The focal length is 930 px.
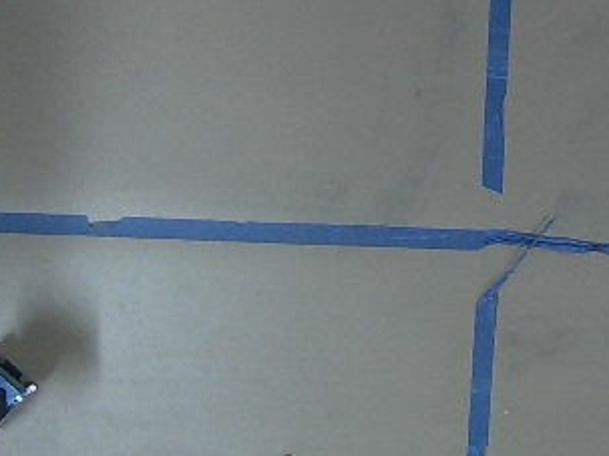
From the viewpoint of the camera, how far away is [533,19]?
1.380 feet

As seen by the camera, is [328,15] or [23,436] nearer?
[328,15]

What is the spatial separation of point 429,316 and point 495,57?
0.125 meters

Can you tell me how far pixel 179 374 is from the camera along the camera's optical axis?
1.492 ft

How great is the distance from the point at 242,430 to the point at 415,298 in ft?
0.348

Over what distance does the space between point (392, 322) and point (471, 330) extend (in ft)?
0.124

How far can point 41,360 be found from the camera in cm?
46.0

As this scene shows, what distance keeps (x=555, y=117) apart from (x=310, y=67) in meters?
0.116

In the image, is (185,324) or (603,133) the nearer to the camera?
(603,133)

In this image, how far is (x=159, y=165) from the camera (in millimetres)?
443

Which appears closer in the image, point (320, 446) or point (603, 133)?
point (603, 133)

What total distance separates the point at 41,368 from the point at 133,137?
0.120 metres

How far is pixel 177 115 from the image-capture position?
440mm

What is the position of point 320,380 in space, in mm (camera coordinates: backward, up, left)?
(-450, -74, -8)

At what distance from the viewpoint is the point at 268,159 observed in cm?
43.9

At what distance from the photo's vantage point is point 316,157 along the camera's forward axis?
437mm

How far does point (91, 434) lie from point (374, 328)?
14.7 centimetres

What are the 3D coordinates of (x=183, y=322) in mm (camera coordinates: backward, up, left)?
(-452, -45, 57)

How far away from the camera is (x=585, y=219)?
0.430m

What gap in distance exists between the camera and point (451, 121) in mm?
429

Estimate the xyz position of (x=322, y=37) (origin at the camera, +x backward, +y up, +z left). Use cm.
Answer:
(-43.0, 8.7, -0.9)
